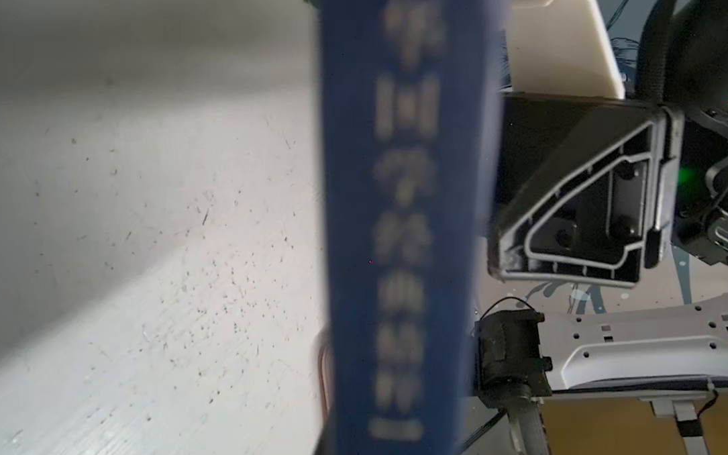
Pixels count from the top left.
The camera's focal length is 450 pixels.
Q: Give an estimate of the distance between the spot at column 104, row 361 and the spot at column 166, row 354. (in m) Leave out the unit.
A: 0.036
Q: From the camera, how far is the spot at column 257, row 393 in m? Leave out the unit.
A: 0.326
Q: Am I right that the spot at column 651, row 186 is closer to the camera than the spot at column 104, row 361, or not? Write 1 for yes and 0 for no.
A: 1
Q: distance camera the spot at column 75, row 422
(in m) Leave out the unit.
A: 0.221
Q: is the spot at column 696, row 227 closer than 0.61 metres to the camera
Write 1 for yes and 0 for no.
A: 1
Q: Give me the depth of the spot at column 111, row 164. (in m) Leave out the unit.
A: 0.248
